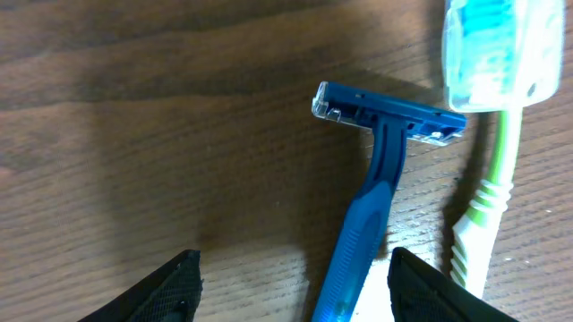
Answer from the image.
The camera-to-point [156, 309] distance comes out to 67 millimeters.
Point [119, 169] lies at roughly 93 millimeters from the camera.
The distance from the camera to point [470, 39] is 74 millimeters.
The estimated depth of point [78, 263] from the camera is 100 millimeters.
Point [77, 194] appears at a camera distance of 95 millimeters.
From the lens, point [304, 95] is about 89 millimeters away.
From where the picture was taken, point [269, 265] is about 102 millimeters away.
